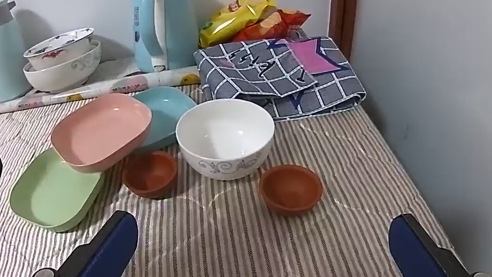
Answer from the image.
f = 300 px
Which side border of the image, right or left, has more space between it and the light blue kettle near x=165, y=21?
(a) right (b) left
(a) right

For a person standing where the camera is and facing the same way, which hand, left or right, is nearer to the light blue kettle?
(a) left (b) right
(a) left

